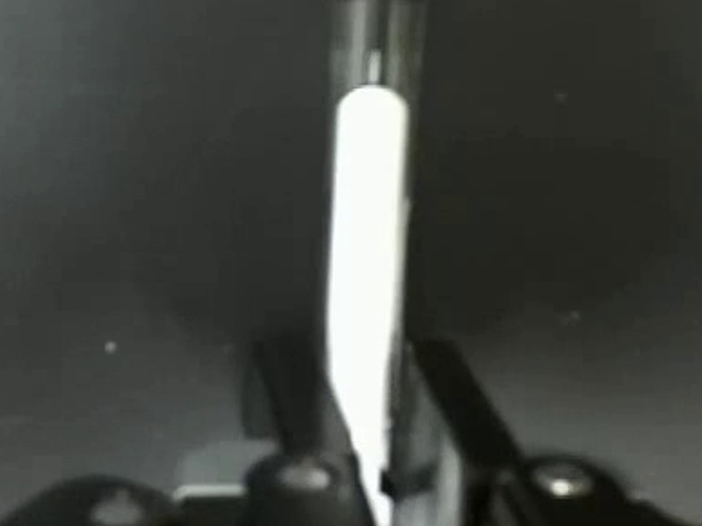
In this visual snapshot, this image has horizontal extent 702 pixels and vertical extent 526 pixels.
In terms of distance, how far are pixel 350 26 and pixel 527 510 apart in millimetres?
66

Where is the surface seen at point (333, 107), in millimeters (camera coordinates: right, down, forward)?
(-3, -20, 171)

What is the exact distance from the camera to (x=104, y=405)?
177 mm

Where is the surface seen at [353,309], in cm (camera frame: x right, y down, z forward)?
(0.0, 0.6, 16.8)

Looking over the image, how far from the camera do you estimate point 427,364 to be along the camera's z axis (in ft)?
0.529

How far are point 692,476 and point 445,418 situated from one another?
0.056 metres

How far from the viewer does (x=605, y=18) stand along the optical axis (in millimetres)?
175

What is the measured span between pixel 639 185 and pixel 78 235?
7.3 cm

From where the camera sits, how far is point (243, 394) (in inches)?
7.06

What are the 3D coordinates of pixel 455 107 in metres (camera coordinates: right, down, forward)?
(0.013, -0.020, 0.175)

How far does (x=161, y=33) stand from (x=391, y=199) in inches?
1.41

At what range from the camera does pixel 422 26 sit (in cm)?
16.7

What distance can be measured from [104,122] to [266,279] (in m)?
0.030

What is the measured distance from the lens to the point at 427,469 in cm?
15.6

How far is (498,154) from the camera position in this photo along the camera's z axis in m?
0.177

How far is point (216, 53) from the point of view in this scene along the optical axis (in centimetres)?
16.9

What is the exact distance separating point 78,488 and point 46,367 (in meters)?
0.057

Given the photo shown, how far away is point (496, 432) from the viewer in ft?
0.474
